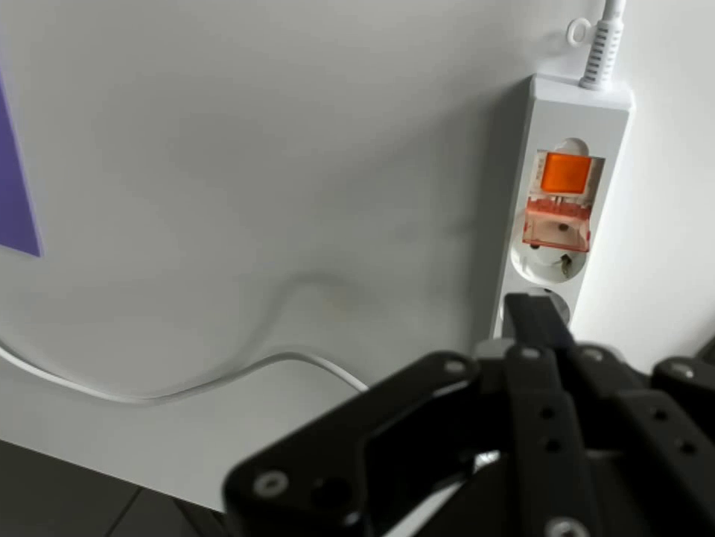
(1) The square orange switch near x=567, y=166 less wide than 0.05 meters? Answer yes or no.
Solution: Yes.
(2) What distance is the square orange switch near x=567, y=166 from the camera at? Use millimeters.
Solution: 275 millimeters.
